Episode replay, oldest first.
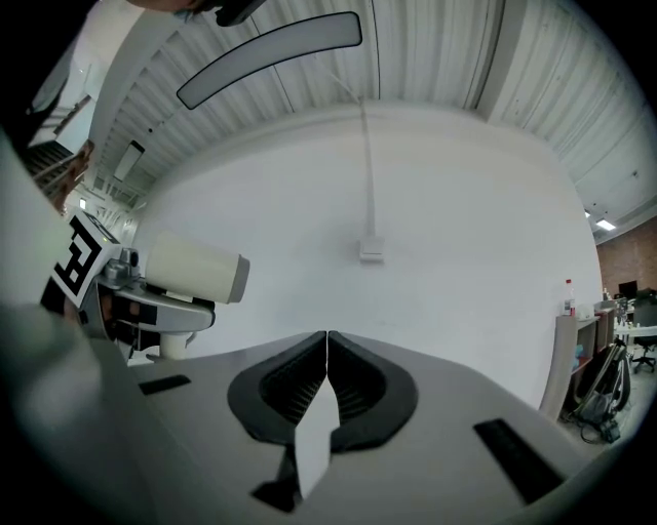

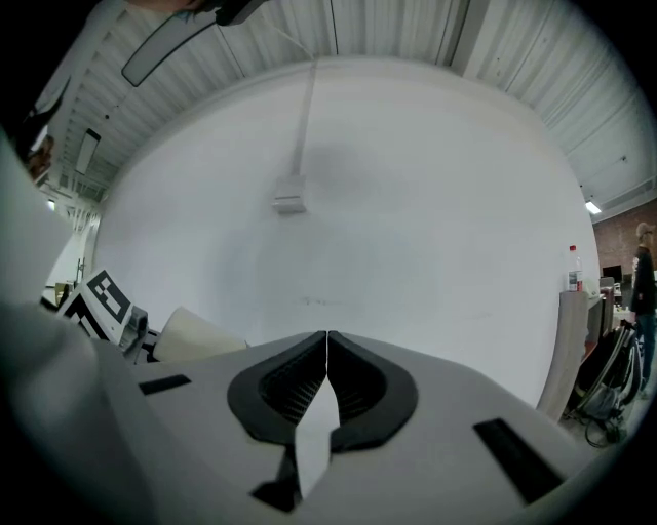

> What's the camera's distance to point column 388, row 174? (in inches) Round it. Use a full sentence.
The distance from the camera to point column 388, row 174 comes out to 14 in.
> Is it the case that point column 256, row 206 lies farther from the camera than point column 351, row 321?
Yes.
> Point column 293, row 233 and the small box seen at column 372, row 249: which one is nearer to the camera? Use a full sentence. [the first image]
Of the two, point column 293, row 233 and the small box seen at column 372, row 249, the one nearest the camera is the small box seen at column 372, row 249.
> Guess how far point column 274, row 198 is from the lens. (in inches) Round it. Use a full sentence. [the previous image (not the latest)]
The estimated depth of point column 274, row 198 from the camera is 28 in.
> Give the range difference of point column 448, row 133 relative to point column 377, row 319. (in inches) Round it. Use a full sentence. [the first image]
Taking point column 377, row 319 as the reference, point column 448, row 133 is farther away by 5 in.
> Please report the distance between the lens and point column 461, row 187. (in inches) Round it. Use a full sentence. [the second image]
In camera coordinates, point column 461, row 187 has a depth of 13 in.
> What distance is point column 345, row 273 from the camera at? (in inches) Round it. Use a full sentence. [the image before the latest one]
Along the camera's viewing axis, point column 345, row 273 is 21 in out.
